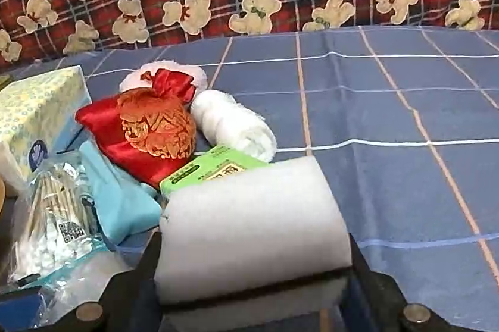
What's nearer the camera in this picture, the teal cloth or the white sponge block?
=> The white sponge block
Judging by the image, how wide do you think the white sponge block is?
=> Around 53 mm
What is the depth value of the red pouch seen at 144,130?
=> Around 215 mm
